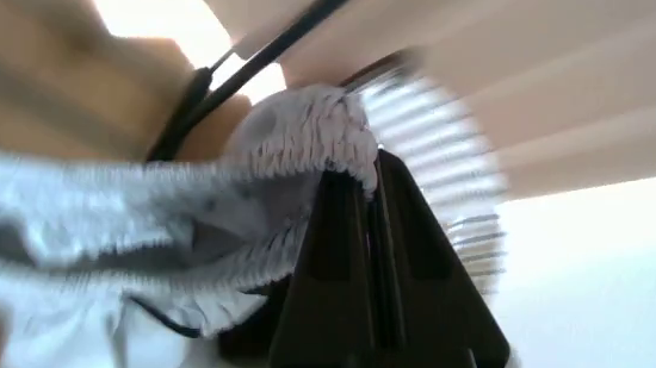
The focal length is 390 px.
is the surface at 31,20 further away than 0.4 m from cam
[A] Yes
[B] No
A
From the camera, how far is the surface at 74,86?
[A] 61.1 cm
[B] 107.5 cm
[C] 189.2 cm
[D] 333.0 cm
A
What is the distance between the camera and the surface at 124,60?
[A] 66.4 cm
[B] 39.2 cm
A
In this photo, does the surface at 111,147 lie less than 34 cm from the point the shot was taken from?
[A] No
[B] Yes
A
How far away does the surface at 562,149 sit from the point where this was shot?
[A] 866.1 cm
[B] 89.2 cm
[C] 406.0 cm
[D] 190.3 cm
B
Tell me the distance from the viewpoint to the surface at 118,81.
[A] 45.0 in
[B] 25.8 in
B
